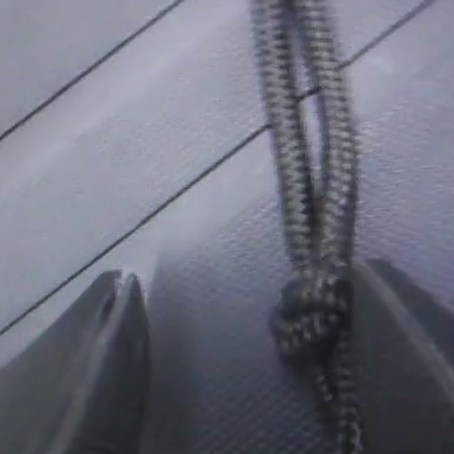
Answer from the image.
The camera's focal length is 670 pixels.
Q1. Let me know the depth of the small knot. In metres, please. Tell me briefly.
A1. Maybe 0.122 m.

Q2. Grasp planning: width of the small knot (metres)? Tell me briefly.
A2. Roughly 0.012 m.

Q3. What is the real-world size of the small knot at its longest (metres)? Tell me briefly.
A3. Probably 0.018 m.

